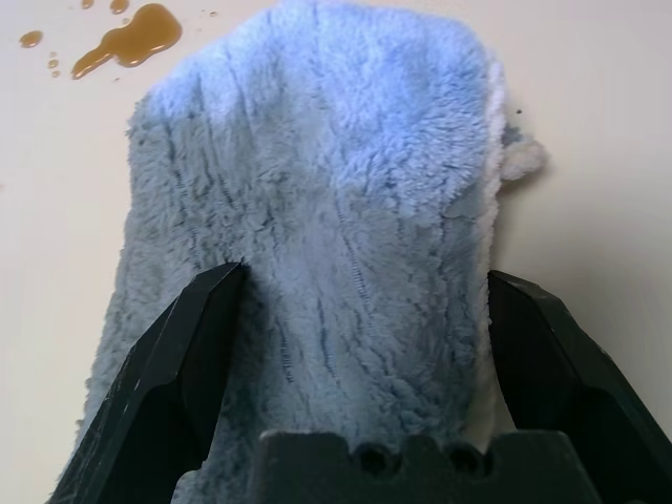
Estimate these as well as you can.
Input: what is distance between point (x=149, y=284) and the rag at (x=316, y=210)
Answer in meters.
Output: 0.057 meters.
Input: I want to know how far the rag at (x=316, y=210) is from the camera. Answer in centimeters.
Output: 12.0 centimeters.
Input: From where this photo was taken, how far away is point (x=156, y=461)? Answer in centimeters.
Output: 7.3 centimeters.
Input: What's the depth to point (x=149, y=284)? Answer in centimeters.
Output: 12.8 centimeters.
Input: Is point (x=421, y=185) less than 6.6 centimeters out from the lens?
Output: No.
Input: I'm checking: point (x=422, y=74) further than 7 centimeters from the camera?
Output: Yes.
